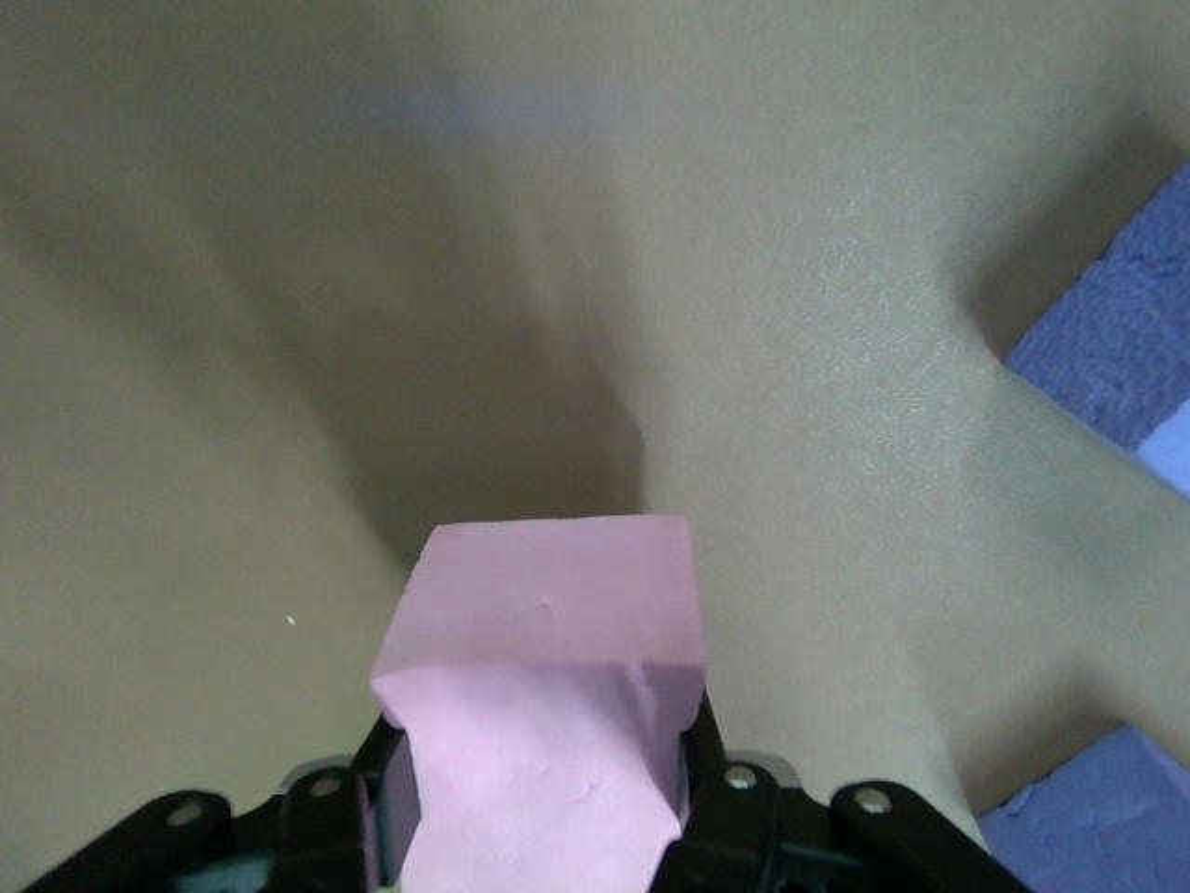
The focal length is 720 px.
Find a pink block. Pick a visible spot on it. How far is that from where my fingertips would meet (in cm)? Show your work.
Where the fingertips would meet: at (551, 711), depth ≈ 16.4 cm
Pink block: at (540, 670), depth ≈ 12.3 cm
Ahead = object depth - fingertip depth = 12.3 - 16.4 = -4.1 cm
Right of the fingertips ≈ 0.1 cm
Down from the fingertips ≈ -2.2 cm
Straight-line distance = √(ahead² + right² + down²) = √((-4.1)² + 0.1² + (-2.2)²) = 4.7 cm
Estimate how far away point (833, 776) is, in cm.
24.7
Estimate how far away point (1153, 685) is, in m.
0.223
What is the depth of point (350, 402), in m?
0.199
